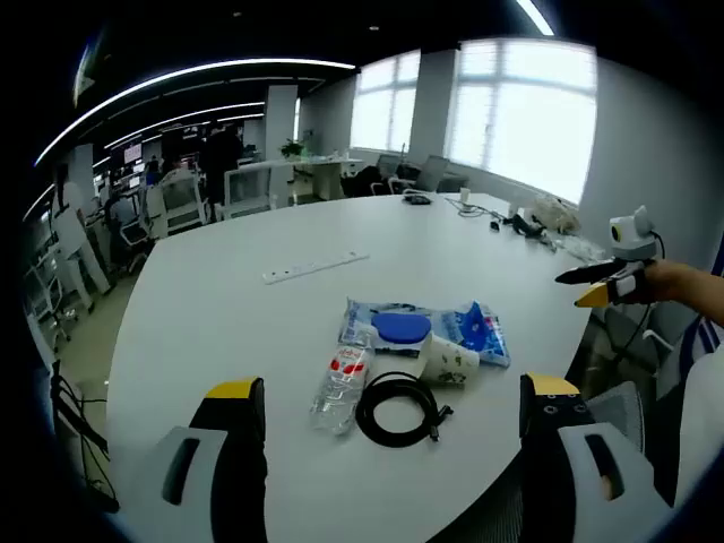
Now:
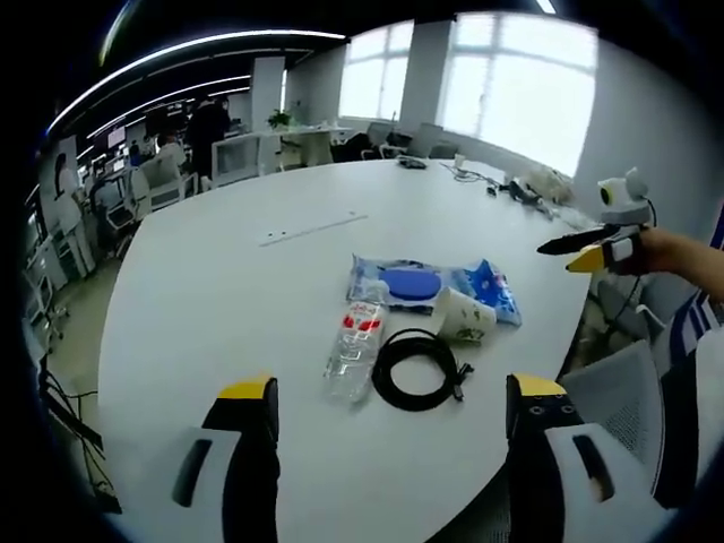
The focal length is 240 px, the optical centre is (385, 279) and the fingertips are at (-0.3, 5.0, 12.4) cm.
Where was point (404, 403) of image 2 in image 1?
[384, 439]
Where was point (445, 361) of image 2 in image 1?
[425, 402]
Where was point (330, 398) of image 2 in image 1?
[316, 430]
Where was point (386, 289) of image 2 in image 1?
[375, 333]
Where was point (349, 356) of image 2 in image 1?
[332, 396]
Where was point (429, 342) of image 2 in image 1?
[411, 384]
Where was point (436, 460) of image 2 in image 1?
[409, 492]
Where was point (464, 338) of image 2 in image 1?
[446, 381]
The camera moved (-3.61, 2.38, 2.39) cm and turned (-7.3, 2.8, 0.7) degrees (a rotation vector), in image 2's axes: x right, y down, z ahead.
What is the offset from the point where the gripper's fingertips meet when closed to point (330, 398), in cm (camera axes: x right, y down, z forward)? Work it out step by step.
In image 1: (316, 430)
Lens distortion: too large to triangulate
Estimated depth ≈ 25.3 cm
Right of the camera ≈ -6.5 cm
Down from the camera ≈ 14.1 cm
From the fingertips = (right, down, depth) - fingertips = (-6.5, 14.1, 25.3) - (-0.3, 5.0, 12.4) = (-6.2, 9.1, 12.9) cm
Would the fingertips close on that exact spot? no
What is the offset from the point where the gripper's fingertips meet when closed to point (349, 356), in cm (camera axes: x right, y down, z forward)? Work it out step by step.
In image 1: (332, 396)
Lens distortion: too large to triangulate
Estimated depth ≈ 26.2 cm
Right of the camera ≈ -4.1 cm
Down from the camera ≈ 8.8 cm
From the fingertips = (right, down, depth) - fingertips = (-4.1, 8.8, 26.2) - (-0.3, 5.0, 12.4) = (-3.8, 3.8, 13.8) cm
Would the fingertips close on that exact spot? no
